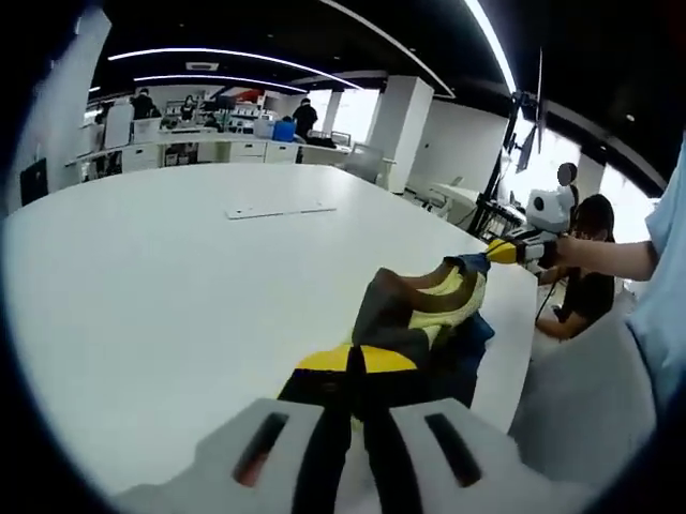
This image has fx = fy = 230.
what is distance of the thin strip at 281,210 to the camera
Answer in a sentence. The estimated depth of the thin strip at 281,210 from the camera is 19.9 inches.
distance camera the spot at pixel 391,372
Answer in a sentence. From the viewpoint of this photo, the spot at pixel 391,372 is 3.3 inches away.
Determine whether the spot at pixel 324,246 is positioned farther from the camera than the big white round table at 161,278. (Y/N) Y
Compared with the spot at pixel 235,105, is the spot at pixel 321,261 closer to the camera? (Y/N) Y
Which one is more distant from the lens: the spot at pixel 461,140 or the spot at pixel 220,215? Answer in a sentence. Between the spot at pixel 461,140 and the spot at pixel 220,215, the object deeper in the scene is the spot at pixel 461,140.
